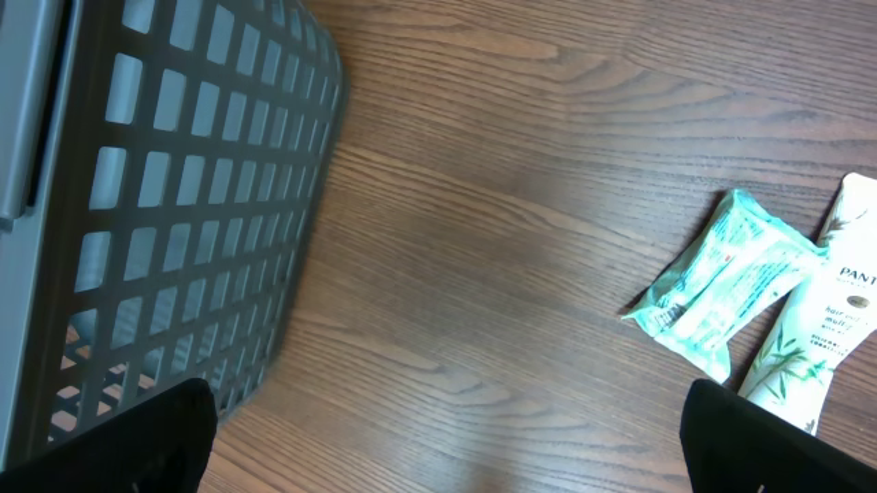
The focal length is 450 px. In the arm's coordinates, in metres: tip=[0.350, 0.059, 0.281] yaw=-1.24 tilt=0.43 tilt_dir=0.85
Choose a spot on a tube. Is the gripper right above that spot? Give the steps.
Tube: pixel (826, 322)
Going straight down, the gripper lands at: (516, 261)
Offset right in the picture ~ 0.207 m
Offset up in the picture ~ -0.029 m
Picture right, in the arm's axes = (cos(yaw), sin(yaw)) = (cos(-1.24), sin(-1.24)) = (0.325, -0.946)
Picture up, in the arm's axes = (-sin(yaw), cos(yaw)) = (0.946, 0.325)
Move = offset right * picture right + offset up * picture up = 0.207 * (0.325, -0.946) + (-0.029) * (0.946, 0.325) = (0.040, -0.205) m
Goal = tip + move = (0.350, 0.059) + (0.040, -0.205) = (0.390, -0.146) m
Length of the move = sqrt(0.040**2 + (-0.205)**2) = 0.209 m
Lined up (within 0.02 m)? 0.209 >= 0.02, so no
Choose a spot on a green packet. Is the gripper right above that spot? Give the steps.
Green packet: pixel (750, 258)
Going straight down, the gripper lands at: (516, 261)
Offset right in the picture ~ 0.163 m
Offset up in the picture ~ 0.012 m
Picture right, in the arm's axes = (cos(yaw), sin(yaw)) = (cos(-1.24), sin(-1.24)) = (0.325, -0.946)
Picture up, in the arm's axes = (-sin(yaw), cos(yaw)) = (0.946, 0.325)
Move = offset right * picture right + offset up * picture up = 0.163 * (0.325, -0.946) + 0.012 * (0.946, 0.325) = (0.064, -0.150) m
Goal = tip + move = (0.350, 0.059) + (0.064, -0.150) = (0.414, -0.091) m
Length of the move = sqrt(0.064**2 + (-0.150)**2) = 0.163 m
Lined up (within 0.02 m)? 0.163 >= 0.02, so no
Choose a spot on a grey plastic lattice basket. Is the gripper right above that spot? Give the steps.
Grey plastic lattice basket: pixel (181, 103)
Going straight down, the gripper lands at: (516, 261)
Offset right in the picture ~ -0.138 m
Offset up in the picture ~ 0.090 m
Picture right, in the arm's axes = (cos(yaw), sin(yaw)) = (cos(-1.24), sin(-1.24)) = (0.325, -0.946)
Picture up, in the arm's axes = (-sin(yaw), cos(yaw)) = (0.946, 0.325)
Move = offset right * picture right + offset up * picture up = -0.138 * (0.325, -0.946) + 0.090 * (0.946, 0.325) = (0.040, 0.160) m
Goal = tip + move = (0.350, 0.059) + (0.040, 0.160) = (0.390, 0.219) m
Length of the move = sqrt(0.040**2 + 0.160**2) = 0.165 m
Lined up (within 0.02 m)? 0.165 >= 0.02, so no
